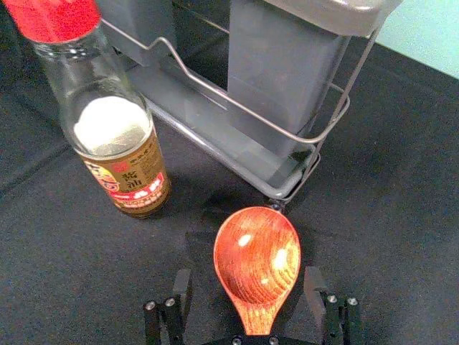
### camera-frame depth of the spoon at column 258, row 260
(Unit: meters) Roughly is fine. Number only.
0.20

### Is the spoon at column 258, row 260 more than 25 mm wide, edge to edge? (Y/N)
Y

